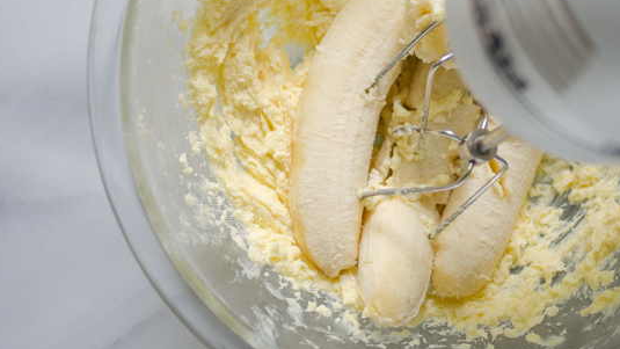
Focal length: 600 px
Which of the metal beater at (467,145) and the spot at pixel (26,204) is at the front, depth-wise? the metal beater at (467,145)
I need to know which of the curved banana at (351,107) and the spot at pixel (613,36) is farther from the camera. the curved banana at (351,107)
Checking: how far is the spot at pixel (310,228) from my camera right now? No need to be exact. 0.25 m
